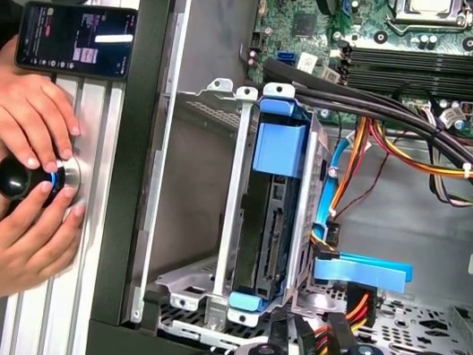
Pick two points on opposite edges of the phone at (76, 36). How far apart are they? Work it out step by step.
Physical size ~ 8.0 cm
Endpoints: (71, 75), (80, 5)
Apparent size = sqrt((80 - 71)**2 + (75 - 5)**2) = 71 px
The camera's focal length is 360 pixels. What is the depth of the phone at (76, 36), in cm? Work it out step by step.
Depth = focal length * physical size / apparent size = 360 * 8.0 / 71 = 40.6 cm
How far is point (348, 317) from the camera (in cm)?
17.8
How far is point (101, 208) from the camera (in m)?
0.400
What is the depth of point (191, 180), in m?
0.277
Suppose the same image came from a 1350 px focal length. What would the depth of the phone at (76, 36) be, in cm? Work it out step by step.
Depth = focal length * physical size / apparent size = 1350 * 8.0 / 71 = 152.1 cm
